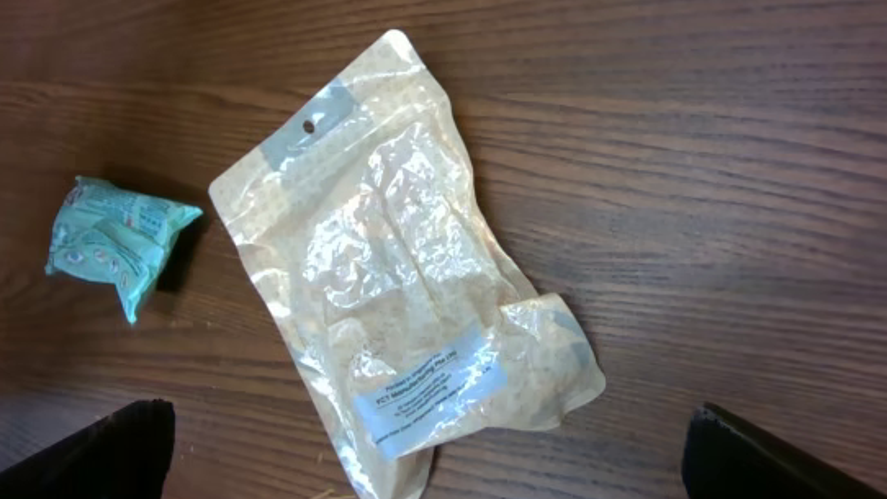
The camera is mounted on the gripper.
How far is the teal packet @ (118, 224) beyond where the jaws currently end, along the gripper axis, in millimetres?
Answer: The teal packet @ (118, 224) is 256 millimetres ahead.
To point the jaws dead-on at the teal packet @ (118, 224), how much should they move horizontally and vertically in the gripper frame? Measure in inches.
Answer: Move the gripper 8.2 inches to the left and 2.8 inches down.
